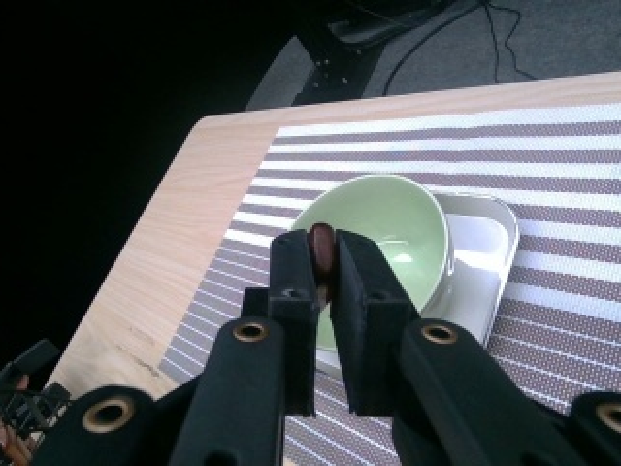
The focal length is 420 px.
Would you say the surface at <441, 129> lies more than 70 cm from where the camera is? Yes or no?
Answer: No.
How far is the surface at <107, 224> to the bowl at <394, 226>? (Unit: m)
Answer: approx 1.068 m
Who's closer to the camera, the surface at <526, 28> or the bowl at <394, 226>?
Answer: The bowl at <394, 226>.
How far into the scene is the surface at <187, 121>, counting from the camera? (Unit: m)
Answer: About 1.322 m from the camera.
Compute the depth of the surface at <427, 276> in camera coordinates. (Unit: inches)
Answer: Maybe 11.7 in.
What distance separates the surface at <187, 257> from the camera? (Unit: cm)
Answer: Its depth is about 48.6 cm.
